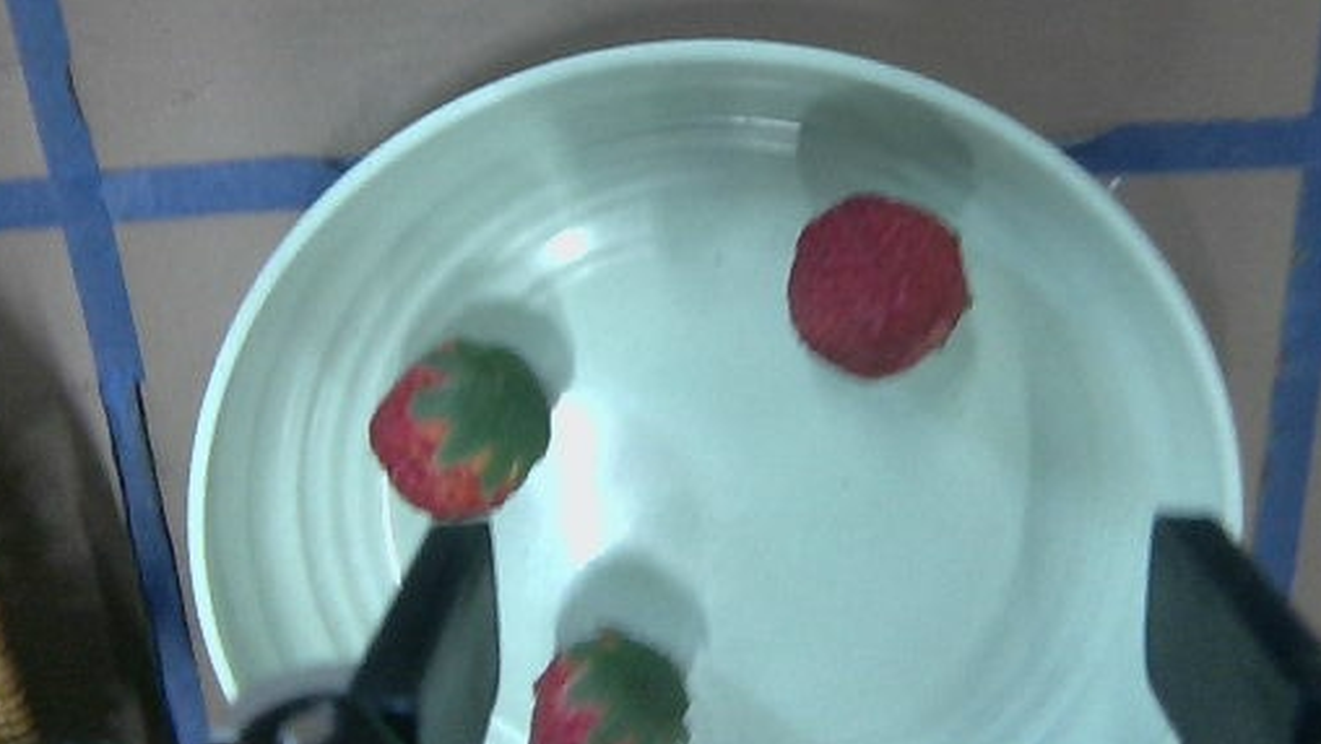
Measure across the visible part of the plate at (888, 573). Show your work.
Actual span ≈ 18.9 cm
Edge pixels: (193, 465), (1236, 465)
Span in the image = 1236 − 193 = 1043 px
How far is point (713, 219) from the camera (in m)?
0.225
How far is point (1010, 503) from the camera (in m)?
0.243
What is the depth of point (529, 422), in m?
0.217
